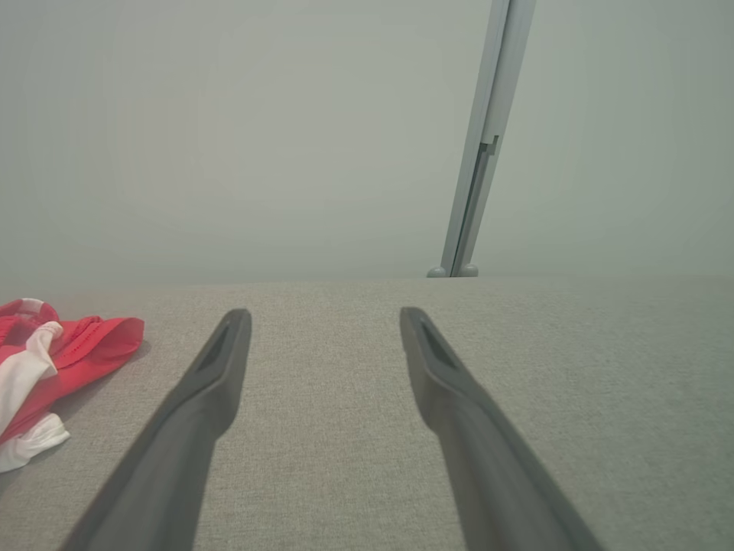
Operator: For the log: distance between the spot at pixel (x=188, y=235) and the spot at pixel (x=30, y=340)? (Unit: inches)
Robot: roughly 17.5 inches
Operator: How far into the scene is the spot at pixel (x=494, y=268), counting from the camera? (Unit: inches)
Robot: roughly 33.7 inches
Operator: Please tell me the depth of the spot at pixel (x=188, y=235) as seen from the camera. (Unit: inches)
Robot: roughly 26.0 inches
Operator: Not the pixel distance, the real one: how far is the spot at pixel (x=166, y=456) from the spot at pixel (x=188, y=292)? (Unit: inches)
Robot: roughly 15.7 inches
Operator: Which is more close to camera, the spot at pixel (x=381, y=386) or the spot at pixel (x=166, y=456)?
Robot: the spot at pixel (x=166, y=456)
